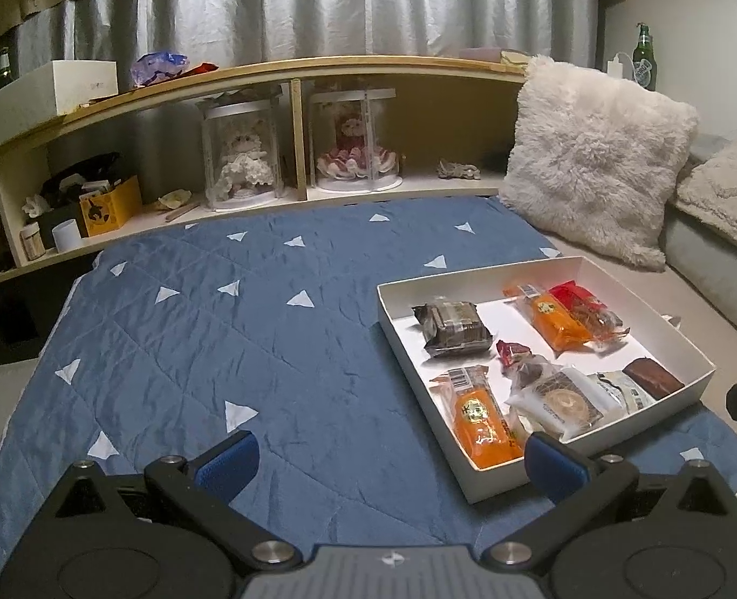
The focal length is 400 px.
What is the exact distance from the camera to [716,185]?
0.497 meters

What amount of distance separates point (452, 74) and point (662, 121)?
0.408 metres

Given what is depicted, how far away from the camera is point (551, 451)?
0.362 ft

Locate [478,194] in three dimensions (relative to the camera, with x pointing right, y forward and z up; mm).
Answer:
(235, 835, 232)

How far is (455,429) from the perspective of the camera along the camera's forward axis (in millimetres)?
330

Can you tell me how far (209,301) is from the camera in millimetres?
505

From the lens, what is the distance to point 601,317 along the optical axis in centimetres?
43.0

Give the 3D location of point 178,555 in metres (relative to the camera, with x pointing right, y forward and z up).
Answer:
(-0.033, 0.052, -0.041)

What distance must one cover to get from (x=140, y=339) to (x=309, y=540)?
330mm

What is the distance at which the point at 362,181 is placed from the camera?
810 mm

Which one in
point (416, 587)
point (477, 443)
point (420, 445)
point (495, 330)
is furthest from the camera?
point (495, 330)

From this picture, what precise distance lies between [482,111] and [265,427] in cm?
97.8

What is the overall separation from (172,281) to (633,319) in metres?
0.639

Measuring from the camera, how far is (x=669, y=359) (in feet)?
1.244

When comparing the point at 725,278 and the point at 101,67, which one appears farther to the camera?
the point at 101,67

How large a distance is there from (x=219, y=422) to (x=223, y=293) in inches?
8.56

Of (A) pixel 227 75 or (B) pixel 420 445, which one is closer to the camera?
(B) pixel 420 445

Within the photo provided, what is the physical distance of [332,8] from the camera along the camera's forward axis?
82.4 cm

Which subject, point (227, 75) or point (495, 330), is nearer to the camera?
point (495, 330)

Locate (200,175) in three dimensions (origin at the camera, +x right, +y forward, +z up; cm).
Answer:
(-43.2, 94.2, 32.5)

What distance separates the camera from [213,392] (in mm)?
382

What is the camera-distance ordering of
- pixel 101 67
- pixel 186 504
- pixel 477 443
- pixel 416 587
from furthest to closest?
pixel 101 67
pixel 477 443
pixel 186 504
pixel 416 587

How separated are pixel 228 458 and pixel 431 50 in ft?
3.572
